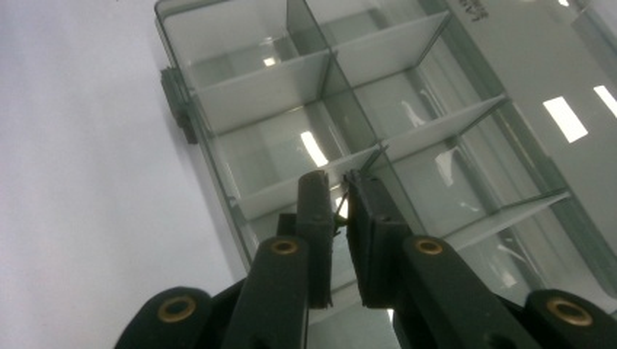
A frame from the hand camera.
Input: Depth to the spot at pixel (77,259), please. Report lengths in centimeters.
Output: 14 cm
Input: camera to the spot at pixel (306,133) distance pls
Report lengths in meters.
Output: 0.17 m
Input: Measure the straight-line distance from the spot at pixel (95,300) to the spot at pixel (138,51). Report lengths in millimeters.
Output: 131 mm
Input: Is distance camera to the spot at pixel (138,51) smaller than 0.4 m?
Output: Yes
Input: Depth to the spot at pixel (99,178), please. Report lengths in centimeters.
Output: 16 cm
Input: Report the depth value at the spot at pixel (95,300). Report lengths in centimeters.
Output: 14 cm
